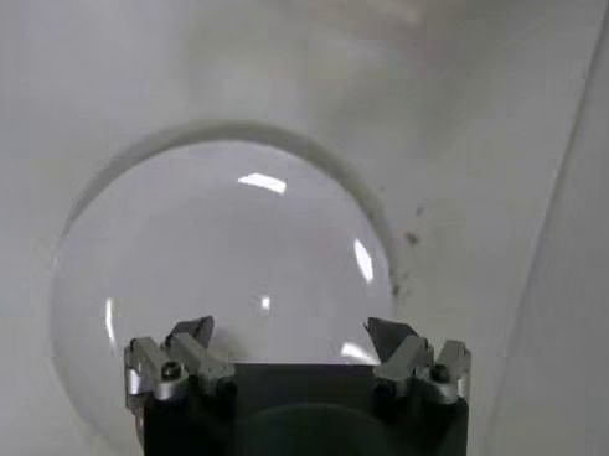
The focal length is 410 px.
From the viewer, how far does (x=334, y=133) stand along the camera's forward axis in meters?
0.407

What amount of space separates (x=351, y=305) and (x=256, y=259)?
0.109m

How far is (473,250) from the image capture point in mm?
453

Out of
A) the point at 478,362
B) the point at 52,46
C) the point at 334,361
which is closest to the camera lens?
the point at 52,46

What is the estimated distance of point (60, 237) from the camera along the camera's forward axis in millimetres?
357

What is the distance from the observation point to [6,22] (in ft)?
1.095

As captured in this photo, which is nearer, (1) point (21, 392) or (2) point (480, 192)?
(1) point (21, 392)

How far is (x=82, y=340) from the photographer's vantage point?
360mm

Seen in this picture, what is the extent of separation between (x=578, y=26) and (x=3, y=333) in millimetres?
662

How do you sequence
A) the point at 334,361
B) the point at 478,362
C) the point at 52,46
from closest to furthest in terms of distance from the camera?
the point at 52,46 → the point at 334,361 → the point at 478,362

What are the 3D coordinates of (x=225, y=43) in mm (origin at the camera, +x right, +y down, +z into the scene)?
(-75, -173, 377)

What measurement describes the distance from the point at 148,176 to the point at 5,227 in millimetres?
140

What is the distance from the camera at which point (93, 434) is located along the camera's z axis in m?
0.377

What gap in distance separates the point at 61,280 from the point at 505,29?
1.657 feet

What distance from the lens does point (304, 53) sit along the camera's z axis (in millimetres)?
393

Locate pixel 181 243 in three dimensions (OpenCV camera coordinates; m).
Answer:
(-0.117, 0.015, 0.378)

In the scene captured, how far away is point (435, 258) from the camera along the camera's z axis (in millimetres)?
444

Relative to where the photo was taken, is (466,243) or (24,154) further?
(466,243)

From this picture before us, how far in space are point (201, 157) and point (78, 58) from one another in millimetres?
142

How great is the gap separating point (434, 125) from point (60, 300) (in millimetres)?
401

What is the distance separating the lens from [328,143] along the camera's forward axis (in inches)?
16.01

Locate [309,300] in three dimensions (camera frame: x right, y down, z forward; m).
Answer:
(0.004, 0.073, 0.412)
